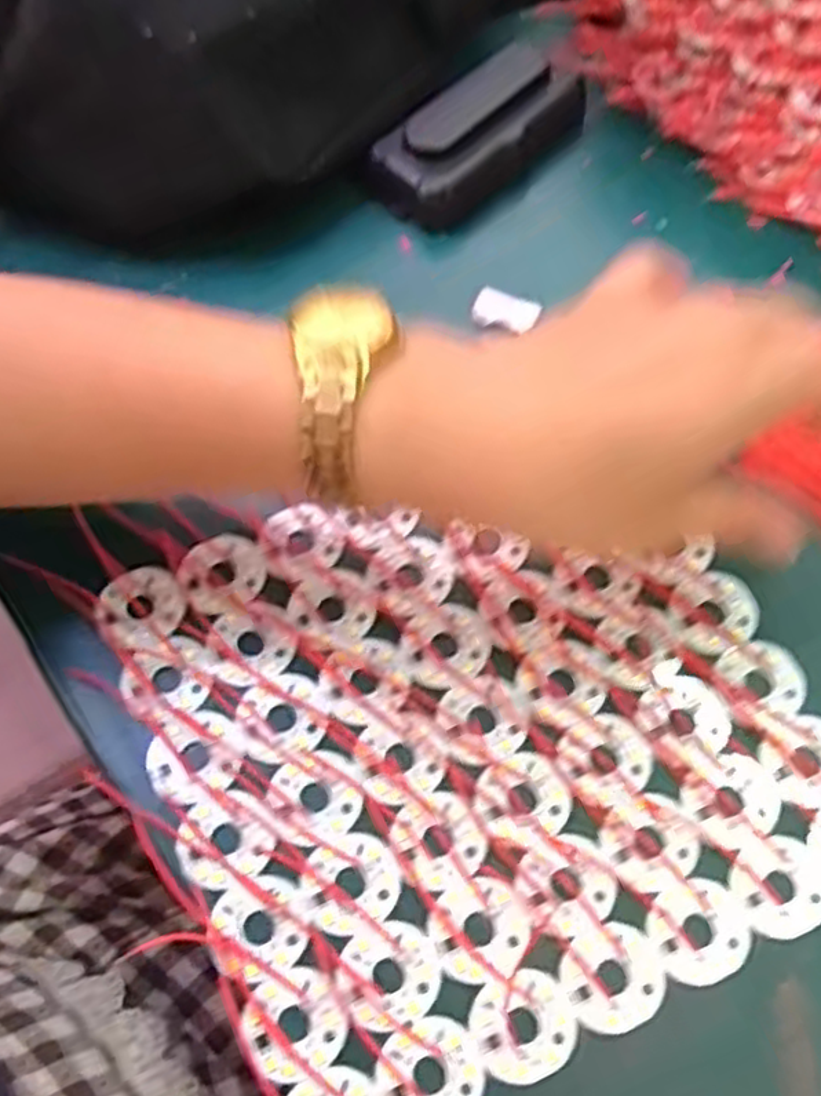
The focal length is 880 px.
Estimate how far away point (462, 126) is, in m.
0.380
